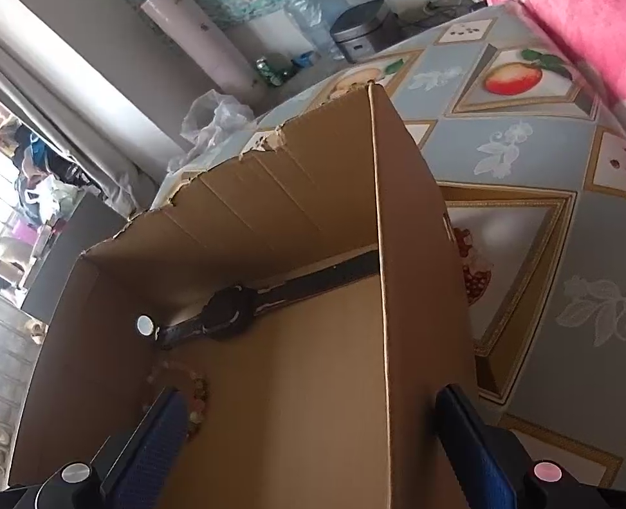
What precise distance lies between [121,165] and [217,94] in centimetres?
56.7

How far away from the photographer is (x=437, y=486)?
96mm

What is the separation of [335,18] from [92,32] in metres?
1.075

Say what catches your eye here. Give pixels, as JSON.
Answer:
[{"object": "small silver ring", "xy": [147, 325]}]

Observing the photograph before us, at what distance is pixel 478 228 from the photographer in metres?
0.232

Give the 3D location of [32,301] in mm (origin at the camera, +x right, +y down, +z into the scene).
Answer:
(-1061, 152, 1215)

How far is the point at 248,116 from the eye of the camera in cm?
161.2

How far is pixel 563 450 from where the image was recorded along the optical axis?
13.3 centimetres

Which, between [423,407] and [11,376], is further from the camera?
[11,376]

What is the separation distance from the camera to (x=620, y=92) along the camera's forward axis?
232 mm

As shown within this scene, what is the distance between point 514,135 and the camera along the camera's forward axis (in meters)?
0.252

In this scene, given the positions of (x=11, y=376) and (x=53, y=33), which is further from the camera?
(x=11, y=376)

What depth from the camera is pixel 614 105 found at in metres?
0.240

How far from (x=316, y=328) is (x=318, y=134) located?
0.125 metres

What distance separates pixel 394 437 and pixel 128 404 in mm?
306

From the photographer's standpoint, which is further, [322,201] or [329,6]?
[329,6]

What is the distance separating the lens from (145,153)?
68.00 inches

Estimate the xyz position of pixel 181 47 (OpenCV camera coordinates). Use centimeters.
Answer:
(-62.5, -100.5, 164.4)
